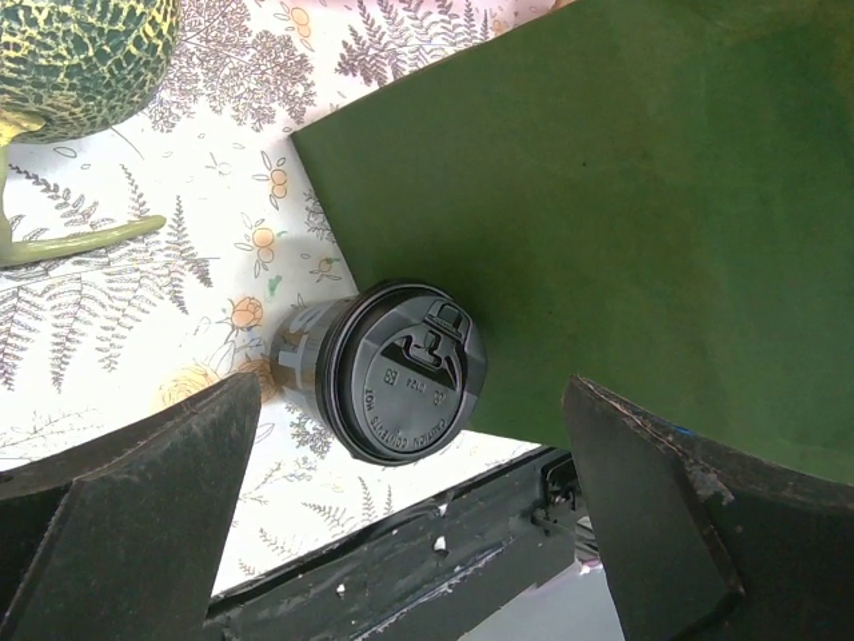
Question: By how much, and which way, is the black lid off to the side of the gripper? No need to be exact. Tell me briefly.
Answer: 5 millimetres to the left, approximately.

